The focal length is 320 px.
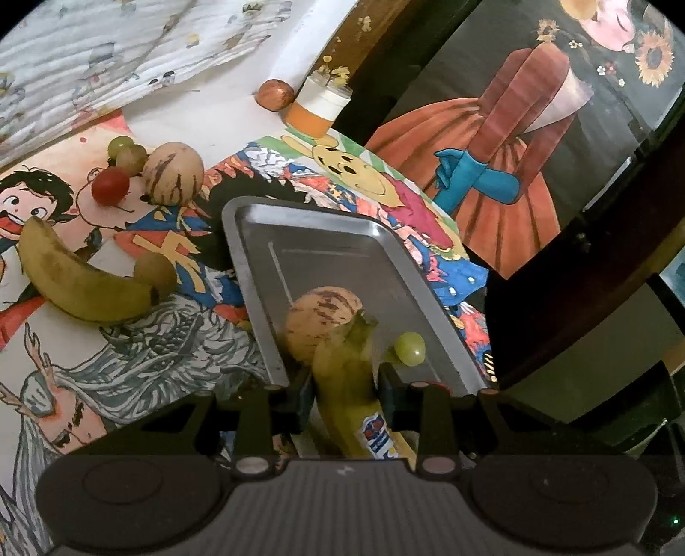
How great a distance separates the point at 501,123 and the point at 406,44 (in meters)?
0.311

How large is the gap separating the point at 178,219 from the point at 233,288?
0.077 meters

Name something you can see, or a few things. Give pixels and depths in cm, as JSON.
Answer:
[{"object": "metal tray", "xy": [326, 257], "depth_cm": 29.0}, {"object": "yellow banana", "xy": [349, 385], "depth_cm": 12.4}, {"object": "green grape", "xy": [410, 349], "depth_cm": 24.4}, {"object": "small brown fruit", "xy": [154, 270], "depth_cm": 15.3}, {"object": "tomato", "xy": [110, 185], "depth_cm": 17.1}, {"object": "striped melon", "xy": [321, 321], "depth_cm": 17.2}]

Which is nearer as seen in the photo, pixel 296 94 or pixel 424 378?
pixel 424 378

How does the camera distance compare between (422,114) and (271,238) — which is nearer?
(271,238)

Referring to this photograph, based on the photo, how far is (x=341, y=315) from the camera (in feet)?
0.579

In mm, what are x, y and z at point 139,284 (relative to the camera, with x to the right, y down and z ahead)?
(-107, -6, 140)

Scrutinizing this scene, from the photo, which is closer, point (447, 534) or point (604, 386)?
point (447, 534)

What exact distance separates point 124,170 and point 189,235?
0.076 metres

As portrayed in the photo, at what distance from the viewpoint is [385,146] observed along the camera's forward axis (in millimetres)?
766

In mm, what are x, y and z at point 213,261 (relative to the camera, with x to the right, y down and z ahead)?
(-93, -25, 212)

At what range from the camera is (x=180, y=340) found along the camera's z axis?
0.527 ft

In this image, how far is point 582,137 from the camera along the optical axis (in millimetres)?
598

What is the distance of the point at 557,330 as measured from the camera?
30.08 inches

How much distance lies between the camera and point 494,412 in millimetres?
75

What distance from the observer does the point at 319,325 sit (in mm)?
172

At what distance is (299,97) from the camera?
451 millimetres

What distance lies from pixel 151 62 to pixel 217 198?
0.167m
